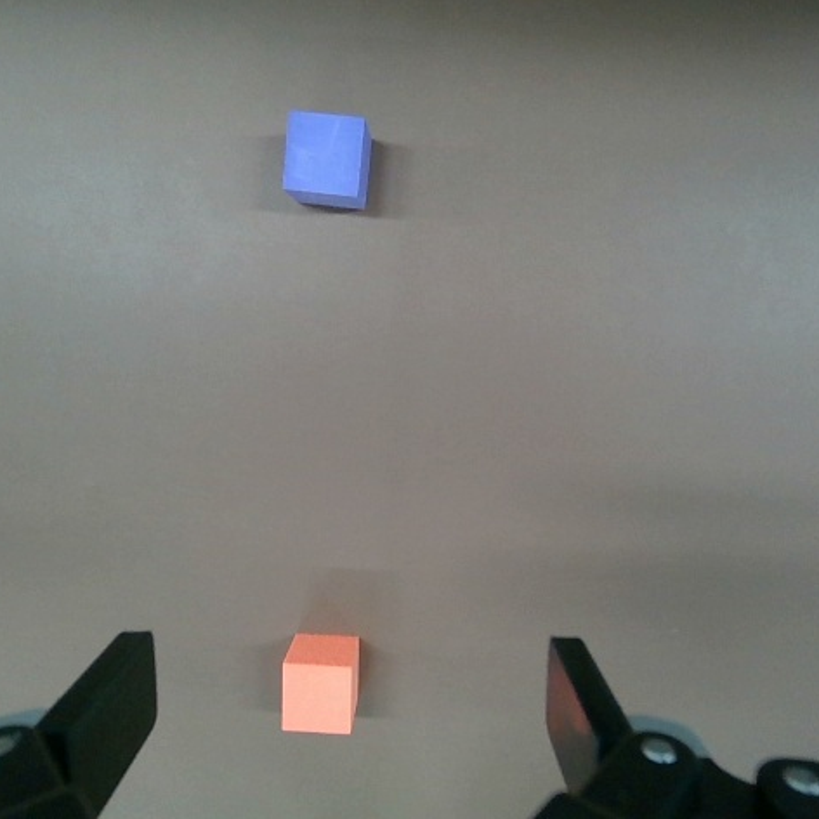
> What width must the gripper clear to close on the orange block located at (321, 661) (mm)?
65 millimetres.
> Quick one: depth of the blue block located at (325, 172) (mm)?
522 millimetres.
